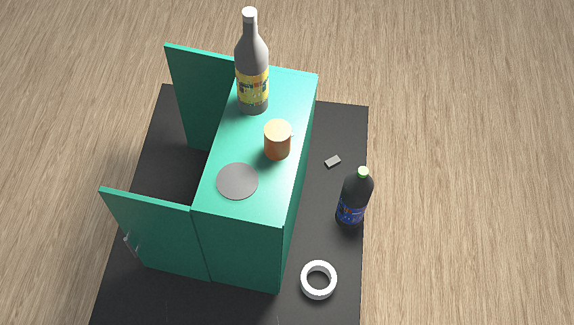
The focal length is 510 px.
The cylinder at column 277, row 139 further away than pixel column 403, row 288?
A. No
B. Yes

A. No

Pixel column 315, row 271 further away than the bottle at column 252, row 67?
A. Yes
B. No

A. Yes

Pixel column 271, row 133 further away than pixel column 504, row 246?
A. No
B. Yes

A. No

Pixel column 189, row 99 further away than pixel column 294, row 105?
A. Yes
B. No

A. Yes

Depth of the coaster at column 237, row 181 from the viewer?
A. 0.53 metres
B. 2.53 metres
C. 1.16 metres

C. 1.16 metres

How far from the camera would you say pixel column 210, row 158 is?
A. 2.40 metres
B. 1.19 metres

B. 1.19 metres

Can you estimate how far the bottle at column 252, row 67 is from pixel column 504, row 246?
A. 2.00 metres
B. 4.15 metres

A. 2.00 metres

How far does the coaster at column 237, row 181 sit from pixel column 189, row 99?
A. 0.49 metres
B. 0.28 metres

A. 0.49 metres

